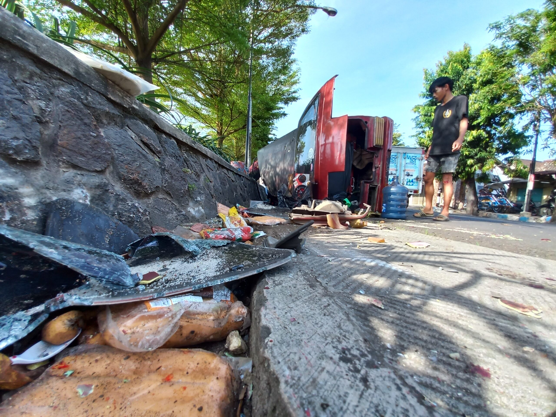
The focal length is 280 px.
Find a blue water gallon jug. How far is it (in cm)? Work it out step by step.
Pixel: (394, 201)
Edge pixels: (393, 218), (396, 176)
Apparent size = √((396 − 393)² + (218 − 176)²) = 42 px
Real size ≈ 48.9 cm
Depth = focal length × real size ÷ apparent size = 280 × 48.9 ÷ 42 = 326.0 cm
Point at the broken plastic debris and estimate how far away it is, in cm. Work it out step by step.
Pixel: (521, 308)
Edge pixels: (498, 301), (539, 313)
Apparent size = √((539 − 498)² + (313 − 301)²) = 43 px
Real size ≈ 15.1 cm
Depth = focal length × real size ÷ apparent size = 280 × 15.1 ÷ 43 = 98.3 cm
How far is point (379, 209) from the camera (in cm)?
334.4
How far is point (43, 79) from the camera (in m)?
1.080
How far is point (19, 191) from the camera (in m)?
0.984
